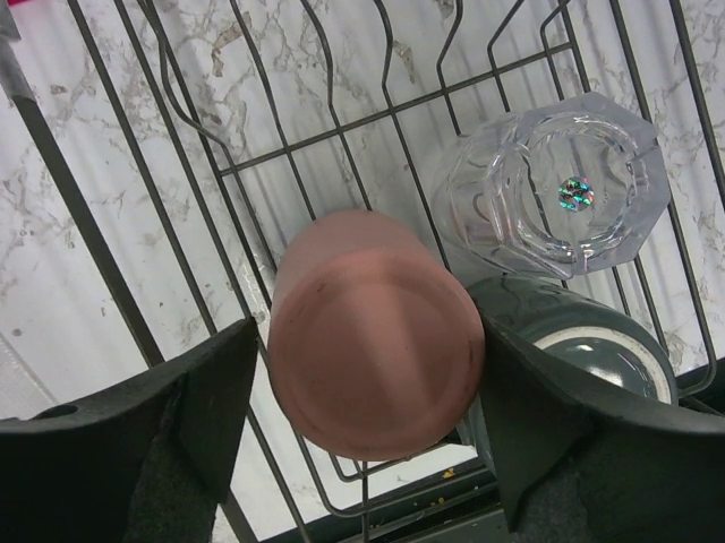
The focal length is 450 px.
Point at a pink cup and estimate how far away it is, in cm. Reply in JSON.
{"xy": [376, 330], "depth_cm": 11.7}
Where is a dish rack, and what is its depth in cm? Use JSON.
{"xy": [424, 503], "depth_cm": 29.7}
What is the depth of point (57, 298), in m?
0.266
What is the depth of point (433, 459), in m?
0.290
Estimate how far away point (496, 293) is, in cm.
21.7
